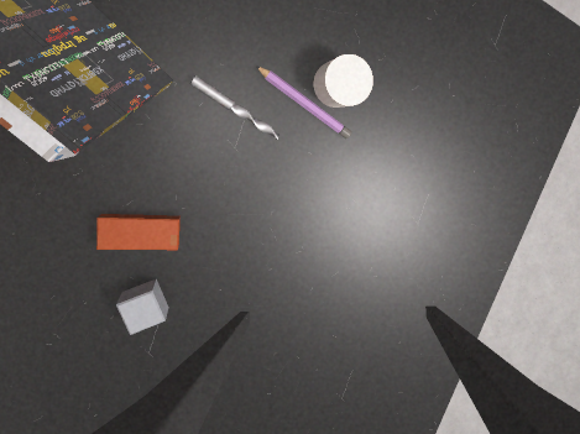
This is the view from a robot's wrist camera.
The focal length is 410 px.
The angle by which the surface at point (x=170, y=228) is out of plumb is 90°.
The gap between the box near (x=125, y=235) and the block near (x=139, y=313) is 2.5 centimeters.
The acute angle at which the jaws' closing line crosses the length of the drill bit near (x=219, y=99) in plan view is 36°.
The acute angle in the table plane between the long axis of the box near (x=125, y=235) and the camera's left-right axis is 4°.
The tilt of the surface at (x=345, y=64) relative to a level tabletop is 0°.
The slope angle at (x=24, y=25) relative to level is 49°.
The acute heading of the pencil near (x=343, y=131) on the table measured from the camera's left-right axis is 34°.
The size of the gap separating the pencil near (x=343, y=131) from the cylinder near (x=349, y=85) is 0.5 centimeters.
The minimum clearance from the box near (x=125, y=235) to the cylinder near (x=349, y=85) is 13.6 centimeters.
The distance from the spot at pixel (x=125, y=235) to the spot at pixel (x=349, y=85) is 18.5 centimeters.
